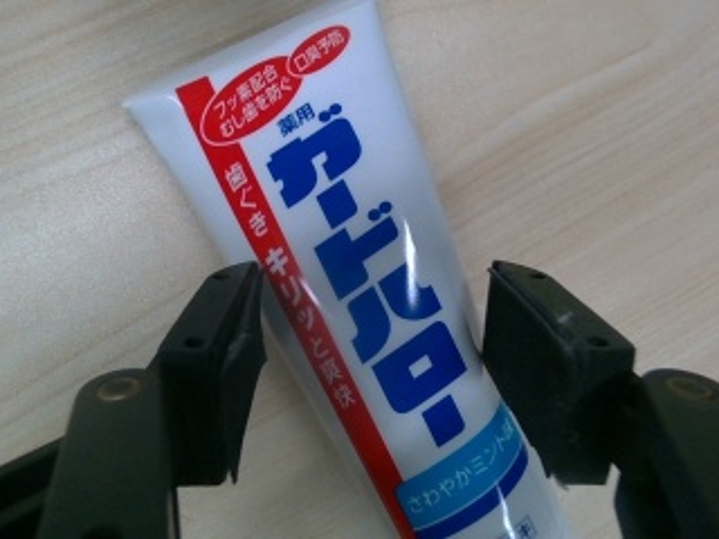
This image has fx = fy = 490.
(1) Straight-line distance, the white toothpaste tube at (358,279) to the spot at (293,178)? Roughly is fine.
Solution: 0.02 meters.
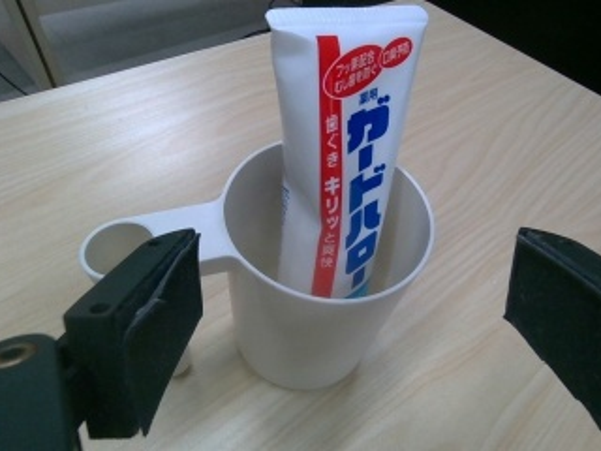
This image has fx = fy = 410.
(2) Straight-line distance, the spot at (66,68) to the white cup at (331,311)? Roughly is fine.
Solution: 1.66 meters.
